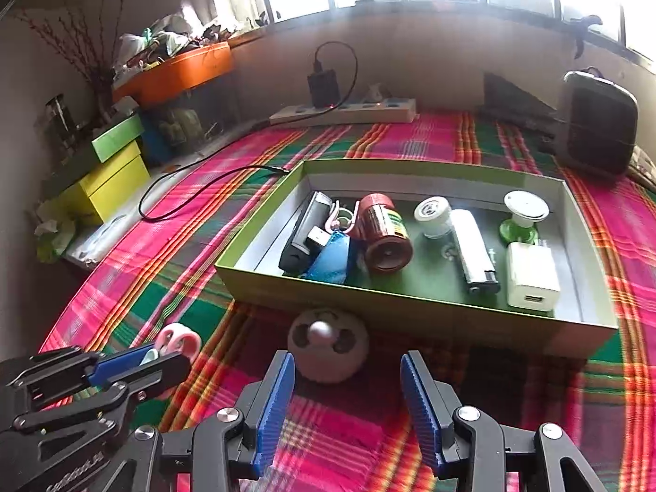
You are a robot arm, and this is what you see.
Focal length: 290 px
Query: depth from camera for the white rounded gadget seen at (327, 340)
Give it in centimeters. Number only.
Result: 14.3
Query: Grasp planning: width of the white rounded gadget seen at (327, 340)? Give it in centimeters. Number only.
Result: 4.3
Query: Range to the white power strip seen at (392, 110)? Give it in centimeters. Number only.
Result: 38.8
